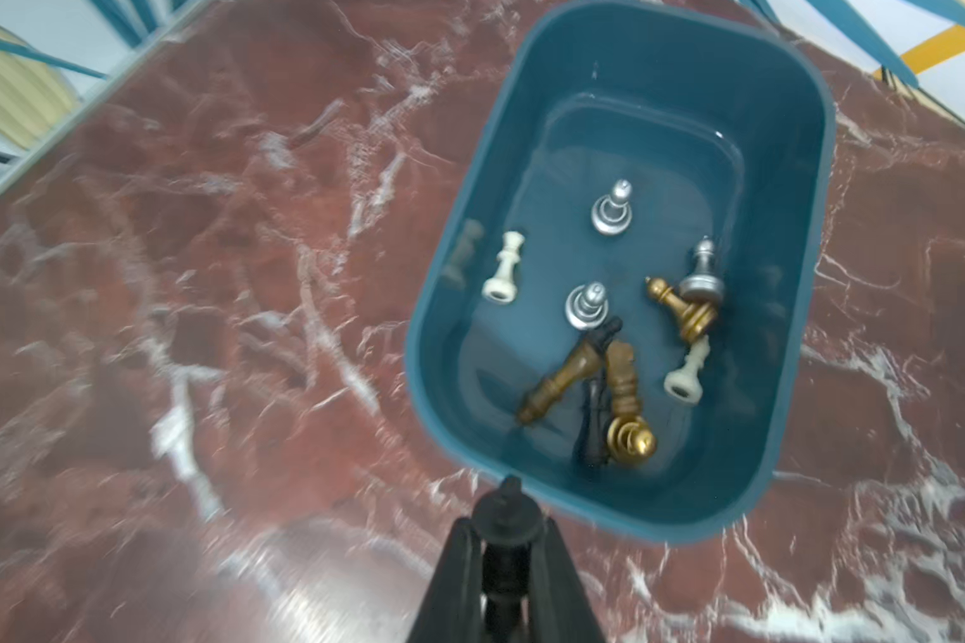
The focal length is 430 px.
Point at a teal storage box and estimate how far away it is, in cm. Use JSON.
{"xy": [665, 99], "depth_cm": 27.8}
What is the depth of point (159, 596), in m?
0.233
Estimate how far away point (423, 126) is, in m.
0.302
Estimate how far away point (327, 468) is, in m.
0.246
